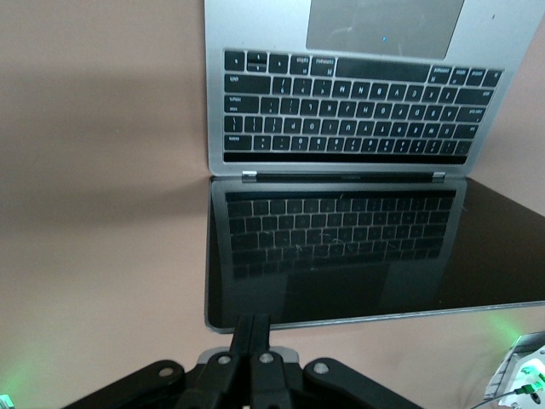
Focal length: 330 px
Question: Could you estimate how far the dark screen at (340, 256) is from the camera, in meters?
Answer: 0.227 m

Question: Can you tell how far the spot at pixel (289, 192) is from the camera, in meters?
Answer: 0.316 m

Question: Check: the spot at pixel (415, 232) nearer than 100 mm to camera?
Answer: No

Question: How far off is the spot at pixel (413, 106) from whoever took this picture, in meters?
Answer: 0.335 m

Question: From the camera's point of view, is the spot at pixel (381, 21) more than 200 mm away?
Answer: Yes

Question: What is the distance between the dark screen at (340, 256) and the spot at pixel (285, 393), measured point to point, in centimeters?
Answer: 14.3 cm

